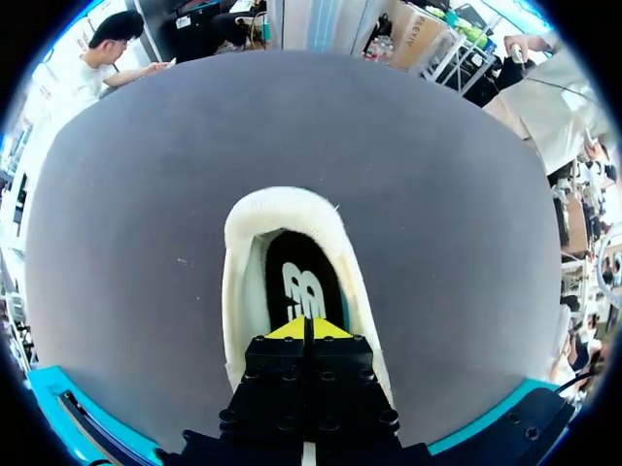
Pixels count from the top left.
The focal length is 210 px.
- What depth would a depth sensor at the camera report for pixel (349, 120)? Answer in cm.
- 21.5 centimeters.
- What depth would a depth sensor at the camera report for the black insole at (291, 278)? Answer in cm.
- 11.6 centimeters.
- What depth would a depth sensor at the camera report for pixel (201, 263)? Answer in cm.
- 17.5 centimeters.
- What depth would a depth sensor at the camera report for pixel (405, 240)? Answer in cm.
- 19.6 centimeters.
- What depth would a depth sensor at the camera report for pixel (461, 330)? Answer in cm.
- 18.4 centimeters.
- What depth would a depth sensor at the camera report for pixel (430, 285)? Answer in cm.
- 19.0 centimeters.
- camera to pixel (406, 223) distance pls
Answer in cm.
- 19.9 centimeters.
